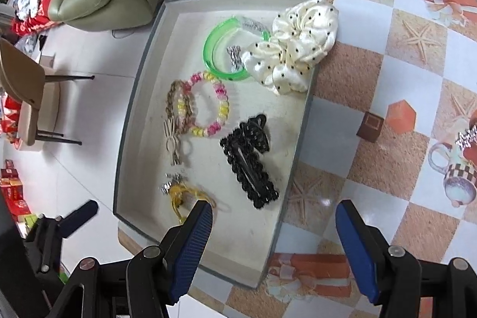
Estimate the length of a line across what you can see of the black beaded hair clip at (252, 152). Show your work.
Real size ~ 8.0 cm
Endpoints: (240, 124), (274, 200)
Size in the image = sqrt((274 - 240)**2 + (200 - 124)**2) = 83 px
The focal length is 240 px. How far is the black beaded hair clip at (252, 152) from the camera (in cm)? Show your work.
Depth = focal length * real size / size in the image = 240 * 8.0 / 83 = 23.1 cm
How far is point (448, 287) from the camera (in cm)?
5.3
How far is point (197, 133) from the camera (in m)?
0.245
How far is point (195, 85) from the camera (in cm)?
25.7
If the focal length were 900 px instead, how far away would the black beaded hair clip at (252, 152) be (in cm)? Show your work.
Depth = focal length * real size / size in the image = 900 * 8.0 / 83 = 86.7 cm
